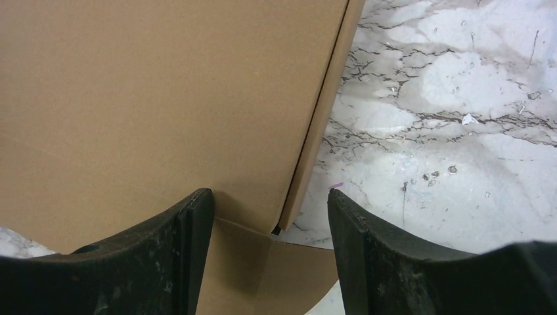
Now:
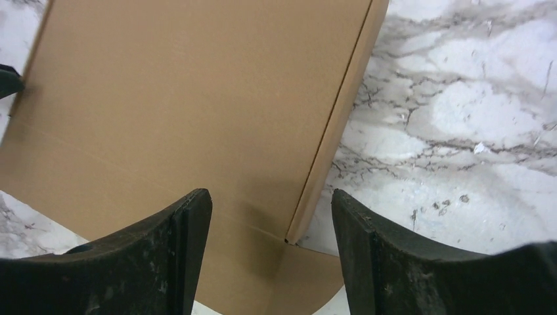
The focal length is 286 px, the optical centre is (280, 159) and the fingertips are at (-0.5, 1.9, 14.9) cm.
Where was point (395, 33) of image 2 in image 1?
[384, 2]
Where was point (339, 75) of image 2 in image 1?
[326, 50]
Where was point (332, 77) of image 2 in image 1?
[317, 53]
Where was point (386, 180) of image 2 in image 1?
[377, 153]
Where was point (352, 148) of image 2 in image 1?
[343, 123]
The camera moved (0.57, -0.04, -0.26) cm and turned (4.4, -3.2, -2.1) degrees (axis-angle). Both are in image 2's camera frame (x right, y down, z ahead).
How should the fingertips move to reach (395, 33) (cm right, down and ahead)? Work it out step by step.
Same point in image 1: (384, 2)
Lens distortion: small
Without the rotation = (384, 2) rotated by (-4.4, 3.2, 2.1) degrees = (403, 30)
Parallax in x = 403 − 395 = 8 px, too small to triangulate
Depth by eye ≈ 22.1 cm
Right of the camera ≈ 9.0 cm
Down from the camera ≈ -9.9 cm
Offset = (right, down, depth) − fingertips = (9.0, -9.9, 22.1) − (-0.5, 1.9, 14.9) = (9.5, -11.8, 7.2) cm
Between the fingers? no
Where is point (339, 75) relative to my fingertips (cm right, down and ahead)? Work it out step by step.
Same point in image 1: (326, 50)
Lens distortion: small, but the point shifts too little to triangulate reliably
Depth by eye ≈ 16.5 cm
Right of the camera = (x − centre x) × depth ÷ focal length = (339 − 280) × 16.5 ÷ 286 = 3.4 cm
Down from the camera = (y − centre y) × depth ÷ focal length = (75 − 159) × 16.5 ÷ 286 = -4.8 cm
Offset = (right, down, depth) − fingertips = (3.4, -4.8, 16.5) − (-0.5, 1.9, 14.9) = (3.9, -6.7, 1.6) cm
Between the fingers? no
